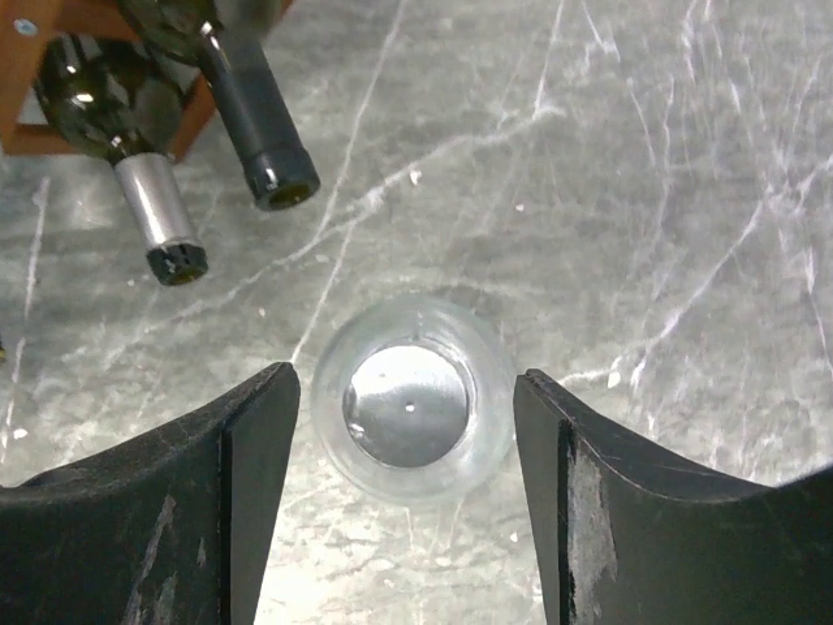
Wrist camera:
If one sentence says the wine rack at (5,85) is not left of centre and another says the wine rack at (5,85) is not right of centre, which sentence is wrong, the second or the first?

The first

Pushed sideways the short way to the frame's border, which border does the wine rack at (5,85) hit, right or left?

Left

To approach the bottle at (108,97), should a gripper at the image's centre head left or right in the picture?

Left

